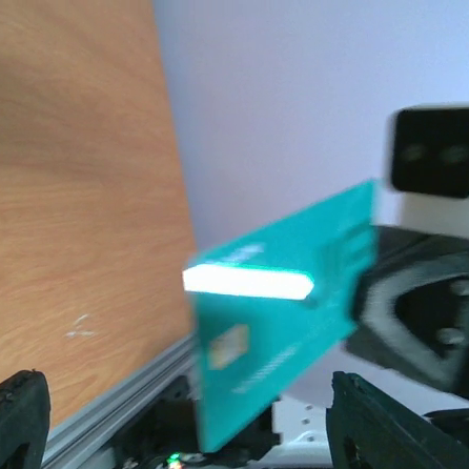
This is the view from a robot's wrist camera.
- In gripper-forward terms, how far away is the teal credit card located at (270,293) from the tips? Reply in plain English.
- The forward offset of the teal credit card located at (270,293) from the gripper's fingertips along the approach axis is 17 millimeters.
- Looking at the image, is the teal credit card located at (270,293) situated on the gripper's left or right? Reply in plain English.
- The side of the gripper that the teal credit card located at (270,293) is on is the right.
